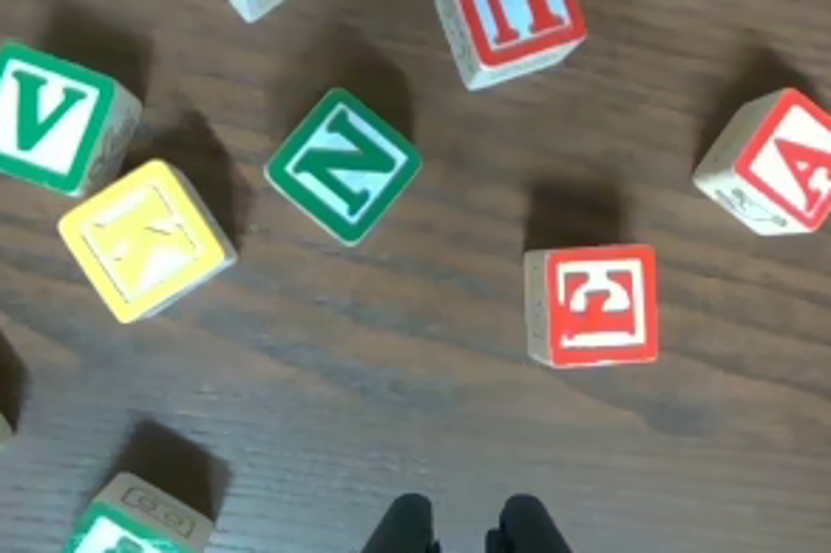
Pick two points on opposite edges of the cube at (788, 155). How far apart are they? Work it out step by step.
True size ≈ 3.7 cm
Opposite edges: (740, 219), (823, 111)
Size in pixels = √((823 − 740)² + (219 − 111)²) = 136 px
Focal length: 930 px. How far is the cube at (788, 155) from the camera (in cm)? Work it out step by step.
Depth = focal length × true size / size in pixels = 930 × 3.7 / 136 = 25.3 cm
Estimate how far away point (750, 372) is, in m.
0.27
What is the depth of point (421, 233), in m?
0.26
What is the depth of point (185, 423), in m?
0.25
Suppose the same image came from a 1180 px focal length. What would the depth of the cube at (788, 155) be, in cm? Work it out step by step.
Depth = focal length × true size / size in pixels = 1180 × 3.7 / 136 = 32.1 cm
